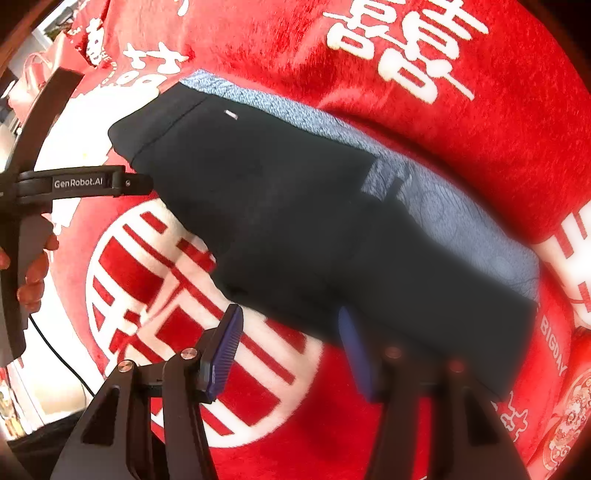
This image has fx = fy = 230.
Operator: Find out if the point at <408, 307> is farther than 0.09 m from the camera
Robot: Yes.
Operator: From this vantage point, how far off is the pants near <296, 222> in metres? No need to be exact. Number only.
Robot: 0.21
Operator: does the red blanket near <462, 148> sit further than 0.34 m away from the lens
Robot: No.
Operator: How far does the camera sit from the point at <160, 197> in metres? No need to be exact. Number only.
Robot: 0.23
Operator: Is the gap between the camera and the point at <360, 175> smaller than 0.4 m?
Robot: Yes.
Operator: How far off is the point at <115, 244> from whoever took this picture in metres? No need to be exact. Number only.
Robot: 0.22
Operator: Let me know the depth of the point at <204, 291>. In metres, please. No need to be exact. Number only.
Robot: 0.21
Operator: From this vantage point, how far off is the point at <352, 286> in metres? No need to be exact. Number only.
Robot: 0.19
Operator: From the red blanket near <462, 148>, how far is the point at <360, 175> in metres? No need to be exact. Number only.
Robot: 0.13
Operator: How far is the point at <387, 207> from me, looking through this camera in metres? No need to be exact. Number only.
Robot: 0.21
